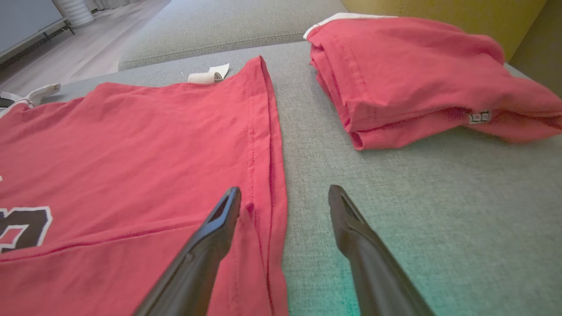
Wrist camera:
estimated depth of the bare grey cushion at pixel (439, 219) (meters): 0.112
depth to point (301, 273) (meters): 0.102
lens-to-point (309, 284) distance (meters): 0.099
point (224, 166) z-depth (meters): 0.141
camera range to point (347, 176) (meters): 0.132
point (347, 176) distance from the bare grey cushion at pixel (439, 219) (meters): 0.053
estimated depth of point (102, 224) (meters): 0.124
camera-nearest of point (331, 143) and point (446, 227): point (446, 227)
